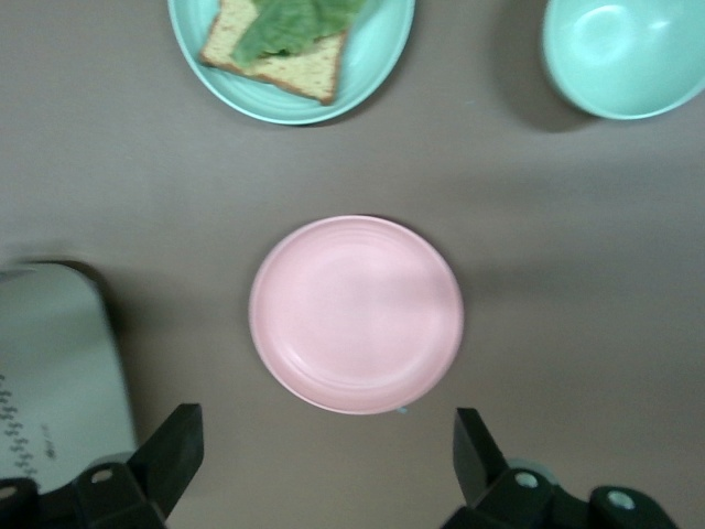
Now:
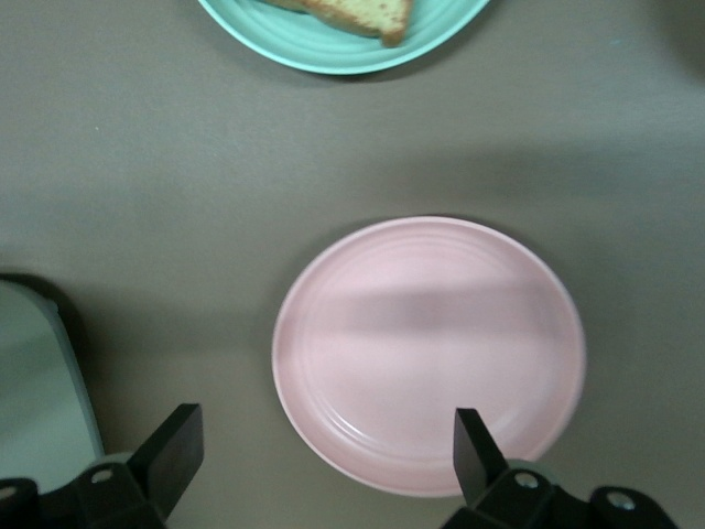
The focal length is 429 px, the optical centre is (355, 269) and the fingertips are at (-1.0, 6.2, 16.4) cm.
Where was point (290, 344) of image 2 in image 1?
[263, 308]
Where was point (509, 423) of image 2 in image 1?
[416, 363]
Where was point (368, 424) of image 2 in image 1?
[323, 367]
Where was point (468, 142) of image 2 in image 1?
[380, 166]
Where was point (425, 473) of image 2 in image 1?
[365, 399]
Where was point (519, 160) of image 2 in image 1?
[415, 178]
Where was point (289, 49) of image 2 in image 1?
[259, 106]
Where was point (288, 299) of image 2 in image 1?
[261, 275]
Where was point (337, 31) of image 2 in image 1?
[291, 95]
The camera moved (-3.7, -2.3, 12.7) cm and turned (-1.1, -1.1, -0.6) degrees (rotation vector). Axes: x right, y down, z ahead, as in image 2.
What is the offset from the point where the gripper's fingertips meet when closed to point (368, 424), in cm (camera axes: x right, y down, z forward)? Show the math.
In image 1: (323, 367)
Lens distortion: small
With the camera's turn undone = (323, 367) rotated by (1.1, 1.1, 0.6) degrees = (330, 358)
Shift in y = 358 - 424 = -66 px
Pixels from centre = 358 - 269 = 89 px
Depth = (focal length * move down - pixels from centre * move ahead) / shift = (429 * (-2.3) - 89 * 12.7) / (-66) = (-986.7 - 1130.3) / (-66) = -2117 / (-66) = 32.1 cm
Right of the camera = (x - centre x) * depth / focal length = (368 - 355) * 32.1 / 429 = 1.0 cm
Down from the camera = (y - centre y) * depth / focal length = (424 - 269) * 32.1 / 429 = 11.6 cm
From the fingertips = (right, down, depth) - fingertips = (1.0, 11.6, 32.1) - (-1.0, 6.2, 16.4) = (2.0, 5.4, 15.7) cm
Is that point where the fingertips would close? no
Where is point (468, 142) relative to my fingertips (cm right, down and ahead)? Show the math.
In image 1: (380, 166)
Lens distortion: small
With the camera's turn undone = (380, 166) rotated by (1.1, 1.1, 0.6) degrees = (390, 157)
Shift in x = 390 - 468 = -78 px
Pixels from centre = 390 - 355 = 35 px
Depth = (focal length * move right - pixels from centre * move ahead) / shift = (429 * (-3.7) - 35 * 12.7) / (-78) = (-1587.3 - 444.5) / (-78) = -2031.8 / (-78) = 26.0 cm
Right of the camera = (x - centre x) * depth / focal length = (468 - 355) * 26.0 / 429 = 6.8 cm
Down from the camera = (y - centre y) * depth / focal length = (142 - 269) * 26.0 / 429 = -7.7 cm
From the fingertips = (right, down, depth) - fingertips = (6.8, -7.7, 26.0) - (-1.0, 6.2, 16.4) = (7.8, -13.9, 9.6) cm
Is that point where the fingertips would close? no
